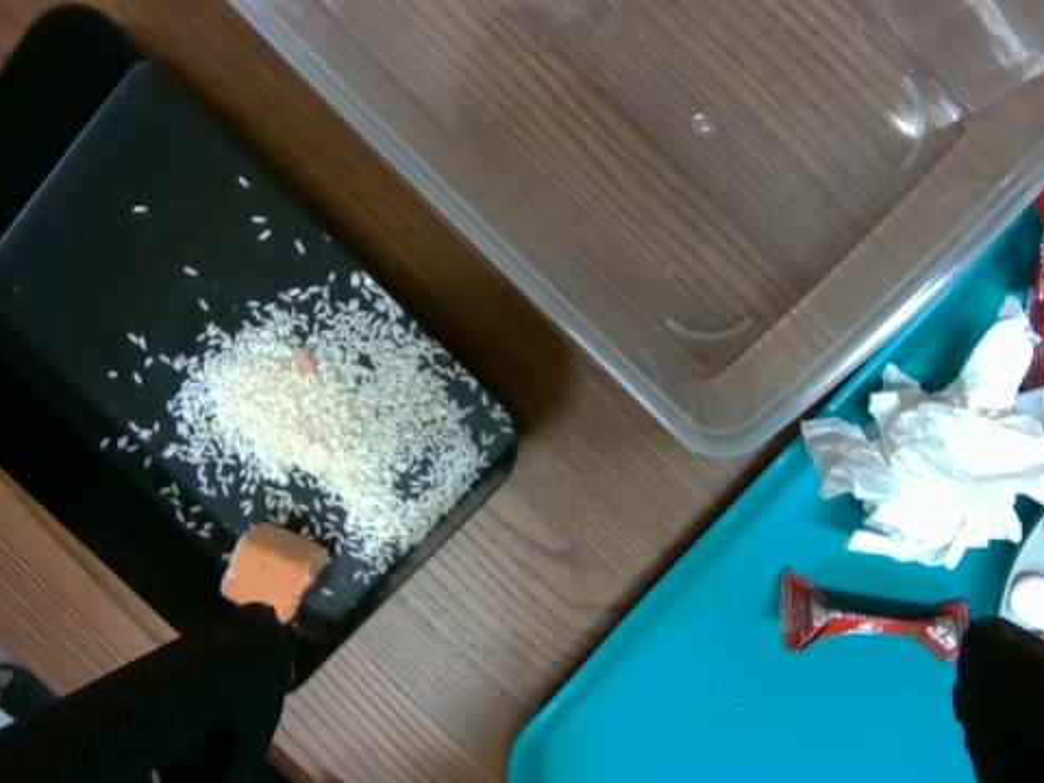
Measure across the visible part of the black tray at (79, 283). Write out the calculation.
True size ≈ 17.9 cm
Opposite edges: (0, 460), (266, 170)
Size in pixels = √((266 − 0)² + (460 − 170)²) = 394 px
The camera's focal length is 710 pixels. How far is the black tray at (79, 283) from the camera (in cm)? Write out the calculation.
Depth = focal length × true size ÷ size in pixels = 710 × 17.9 ÷ 394 = 32.3 cm
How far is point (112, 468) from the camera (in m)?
0.352
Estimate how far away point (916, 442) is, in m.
0.260
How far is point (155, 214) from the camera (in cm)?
33.2
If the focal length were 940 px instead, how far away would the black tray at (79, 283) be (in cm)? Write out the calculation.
Depth = focal length × true size ÷ size in pixels = 940 × 17.9 ÷ 394 = 42.7 cm
